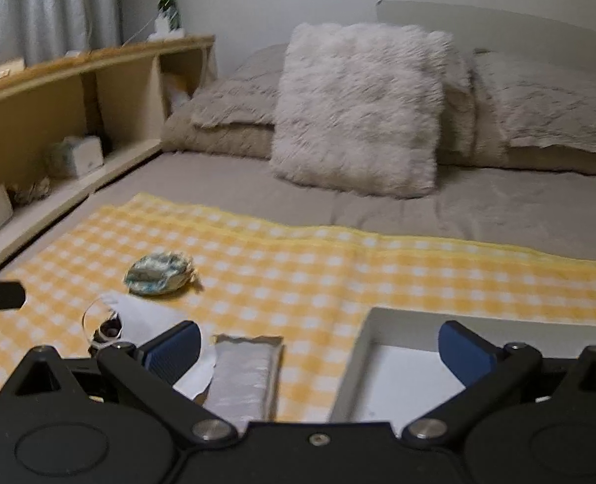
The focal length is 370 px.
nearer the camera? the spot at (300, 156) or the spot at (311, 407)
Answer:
The spot at (311, 407)
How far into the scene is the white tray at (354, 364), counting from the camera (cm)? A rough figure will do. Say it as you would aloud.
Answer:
Thirty-one centimetres
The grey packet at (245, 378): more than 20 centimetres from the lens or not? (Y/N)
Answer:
Y
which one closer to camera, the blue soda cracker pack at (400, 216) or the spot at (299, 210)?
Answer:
Not visible
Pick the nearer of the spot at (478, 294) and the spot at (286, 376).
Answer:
The spot at (286, 376)
